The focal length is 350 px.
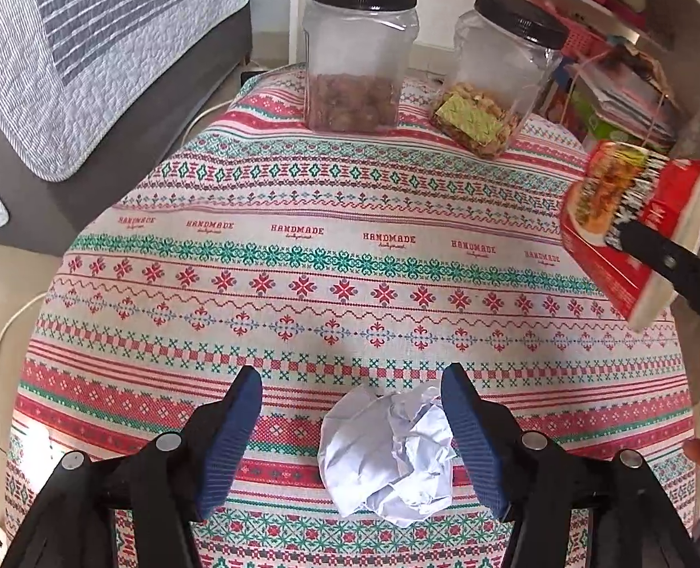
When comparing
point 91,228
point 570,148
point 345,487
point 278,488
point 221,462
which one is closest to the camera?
point 221,462

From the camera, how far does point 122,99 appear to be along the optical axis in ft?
1.302

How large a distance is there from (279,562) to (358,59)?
365 millimetres

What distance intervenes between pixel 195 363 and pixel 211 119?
2.266 feet

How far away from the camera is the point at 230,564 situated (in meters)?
0.148

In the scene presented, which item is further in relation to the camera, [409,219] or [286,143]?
[286,143]

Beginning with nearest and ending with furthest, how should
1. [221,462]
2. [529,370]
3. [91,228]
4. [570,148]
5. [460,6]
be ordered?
[221,462] → [529,370] → [91,228] → [570,148] → [460,6]

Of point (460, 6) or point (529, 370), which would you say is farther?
point (460, 6)

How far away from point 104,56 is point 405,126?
1.401 ft

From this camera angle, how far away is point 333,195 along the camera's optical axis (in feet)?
0.948

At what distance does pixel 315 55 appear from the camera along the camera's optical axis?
0.252 metres

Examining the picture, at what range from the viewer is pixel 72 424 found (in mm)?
170

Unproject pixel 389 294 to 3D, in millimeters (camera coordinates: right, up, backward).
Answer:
(28, -7, -249)

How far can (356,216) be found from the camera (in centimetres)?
28.1

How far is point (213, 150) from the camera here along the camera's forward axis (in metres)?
0.299

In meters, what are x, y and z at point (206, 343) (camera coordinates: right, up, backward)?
(-0.094, -0.039, -0.216)

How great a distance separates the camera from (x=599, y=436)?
0.674 ft

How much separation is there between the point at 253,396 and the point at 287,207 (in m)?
0.197

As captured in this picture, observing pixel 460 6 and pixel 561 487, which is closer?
pixel 561 487

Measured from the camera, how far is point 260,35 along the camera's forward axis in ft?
2.754

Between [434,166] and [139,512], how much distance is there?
0.333 meters

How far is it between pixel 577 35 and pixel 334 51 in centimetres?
82.5

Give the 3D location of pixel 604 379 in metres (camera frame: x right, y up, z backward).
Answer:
(0.211, -0.079, -0.229)
